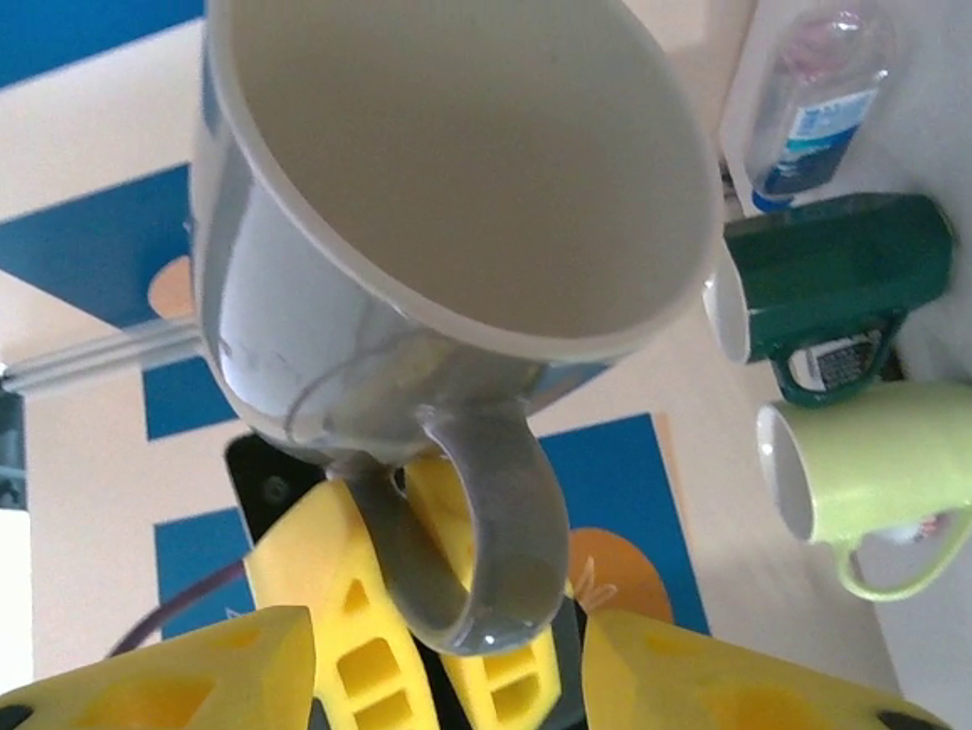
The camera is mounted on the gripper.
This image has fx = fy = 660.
From the camera's view, the hand is located, with respect to the dark green mug near (823, 278), on the left.
The gripper lines up with the light green mug near (873, 471) by moving to the right.
Sliding the dark green mug near (823, 278) over to the light green mug near (873, 471) would move it in the image in this vertical direction: down.
